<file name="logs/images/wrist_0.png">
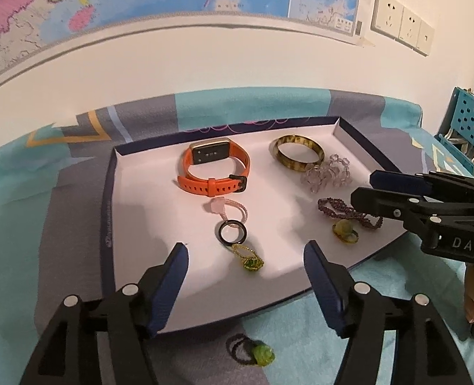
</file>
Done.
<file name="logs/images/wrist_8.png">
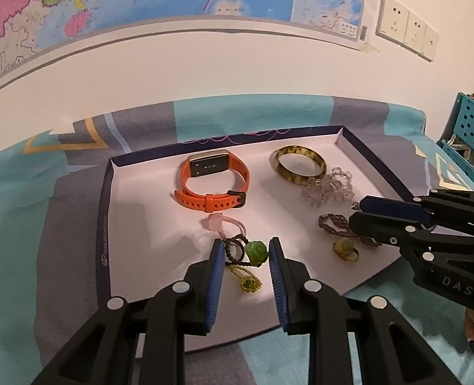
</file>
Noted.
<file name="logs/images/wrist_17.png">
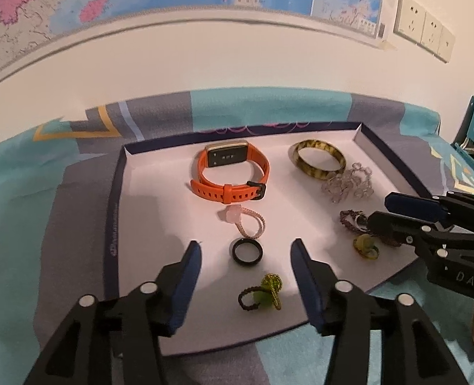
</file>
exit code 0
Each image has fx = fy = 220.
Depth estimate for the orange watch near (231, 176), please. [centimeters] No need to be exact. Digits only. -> 21
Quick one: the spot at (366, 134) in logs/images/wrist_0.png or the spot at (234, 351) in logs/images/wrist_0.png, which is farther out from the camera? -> spot at (366, 134) in logs/images/wrist_0.png
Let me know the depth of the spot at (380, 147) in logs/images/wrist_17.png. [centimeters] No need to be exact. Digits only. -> 23
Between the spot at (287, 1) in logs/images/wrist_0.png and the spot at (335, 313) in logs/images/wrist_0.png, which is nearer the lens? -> spot at (335, 313) in logs/images/wrist_0.png
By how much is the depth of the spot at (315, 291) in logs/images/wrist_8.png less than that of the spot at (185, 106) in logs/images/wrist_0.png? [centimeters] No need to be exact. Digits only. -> 20
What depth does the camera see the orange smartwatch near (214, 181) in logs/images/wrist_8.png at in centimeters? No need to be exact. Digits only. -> 22
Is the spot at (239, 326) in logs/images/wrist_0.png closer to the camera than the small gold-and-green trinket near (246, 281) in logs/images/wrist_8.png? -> yes
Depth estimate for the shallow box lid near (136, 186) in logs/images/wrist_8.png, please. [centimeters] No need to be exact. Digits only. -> 21
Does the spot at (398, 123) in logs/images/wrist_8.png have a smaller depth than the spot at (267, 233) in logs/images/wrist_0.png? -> no
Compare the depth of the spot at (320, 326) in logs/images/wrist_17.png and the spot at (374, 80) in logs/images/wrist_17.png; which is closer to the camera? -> spot at (320, 326) in logs/images/wrist_17.png
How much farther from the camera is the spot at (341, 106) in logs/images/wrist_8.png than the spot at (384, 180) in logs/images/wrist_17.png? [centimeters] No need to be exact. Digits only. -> 11
